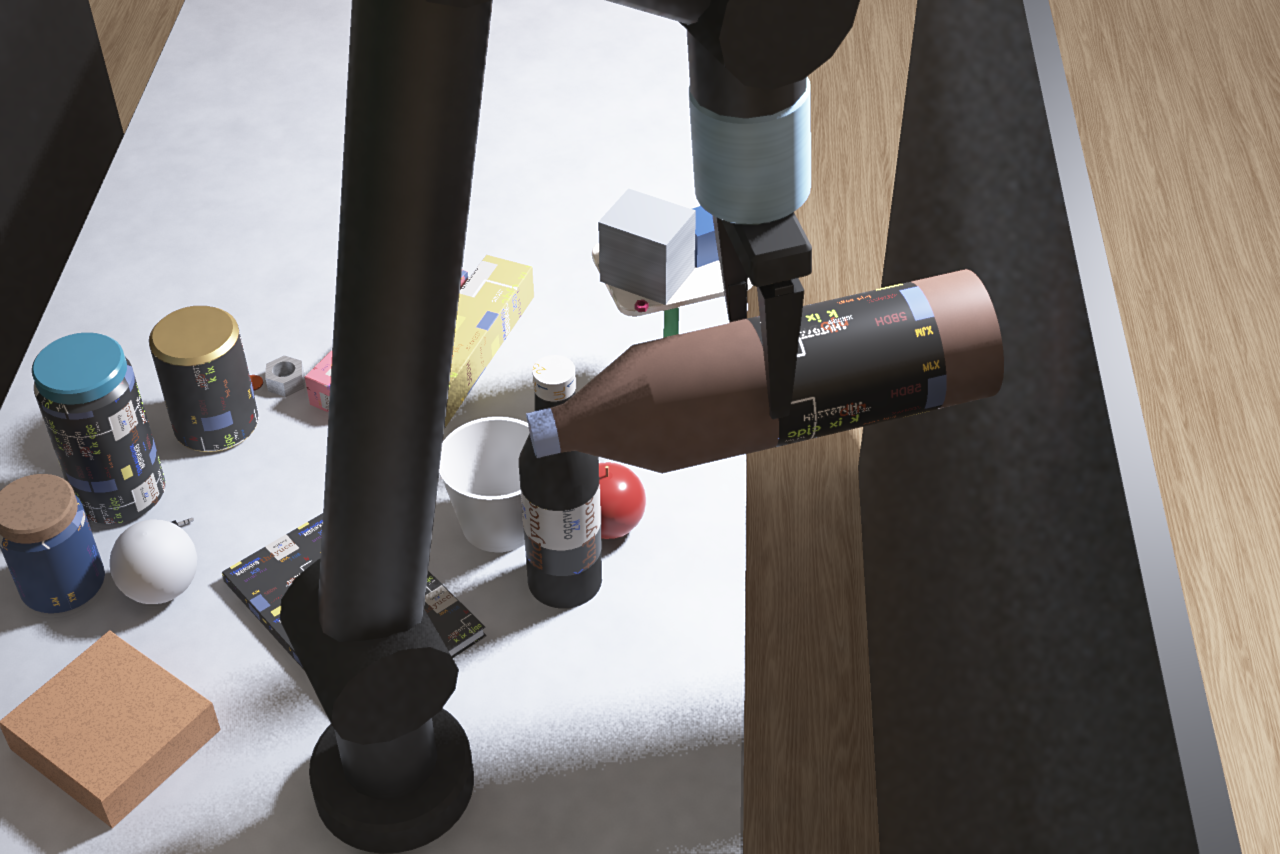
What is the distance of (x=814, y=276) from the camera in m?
2.947

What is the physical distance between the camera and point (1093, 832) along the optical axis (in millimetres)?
1013

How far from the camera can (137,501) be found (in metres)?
1.392

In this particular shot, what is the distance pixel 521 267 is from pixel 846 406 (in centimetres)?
55.0

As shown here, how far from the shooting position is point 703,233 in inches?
53.94

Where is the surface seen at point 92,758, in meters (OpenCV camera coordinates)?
(-0.388, 0.235, 1.201)

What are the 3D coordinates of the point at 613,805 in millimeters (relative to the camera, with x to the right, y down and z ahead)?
(-19, 271, 1214)

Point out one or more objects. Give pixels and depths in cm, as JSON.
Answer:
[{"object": "block", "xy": [646, 246], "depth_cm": 132.7}, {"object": "nut", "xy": [284, 369], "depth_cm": 152.7}]

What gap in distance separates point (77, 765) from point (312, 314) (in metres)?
0.531

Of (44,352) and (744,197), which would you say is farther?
(44,352)

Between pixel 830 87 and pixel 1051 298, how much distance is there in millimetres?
2246

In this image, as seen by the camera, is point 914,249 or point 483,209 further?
point 914,249

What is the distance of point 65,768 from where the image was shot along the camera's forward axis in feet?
3.920

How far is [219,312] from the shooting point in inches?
56.15

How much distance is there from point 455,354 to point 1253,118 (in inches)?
90.48

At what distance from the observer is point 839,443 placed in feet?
8.727

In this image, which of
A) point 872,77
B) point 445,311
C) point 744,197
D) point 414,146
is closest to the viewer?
point 414,146

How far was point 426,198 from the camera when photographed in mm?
851
